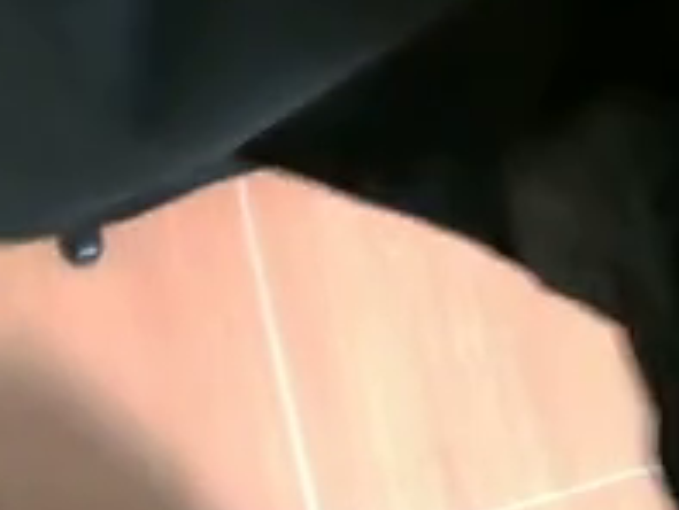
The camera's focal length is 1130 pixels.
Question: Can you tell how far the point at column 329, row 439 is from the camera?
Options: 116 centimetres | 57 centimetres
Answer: 116 centimetres

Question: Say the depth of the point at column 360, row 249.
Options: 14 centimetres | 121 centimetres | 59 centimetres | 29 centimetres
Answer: 121 centimetres

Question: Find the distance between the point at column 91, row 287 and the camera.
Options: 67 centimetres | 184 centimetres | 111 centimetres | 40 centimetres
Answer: 111 centimetres

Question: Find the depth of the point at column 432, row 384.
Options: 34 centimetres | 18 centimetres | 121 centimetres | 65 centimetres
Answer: 121 centimetres

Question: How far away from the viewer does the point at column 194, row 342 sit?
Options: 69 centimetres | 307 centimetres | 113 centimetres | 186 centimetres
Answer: 113 centimetres

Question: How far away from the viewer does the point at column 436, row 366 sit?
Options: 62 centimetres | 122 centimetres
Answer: 122 centimetres

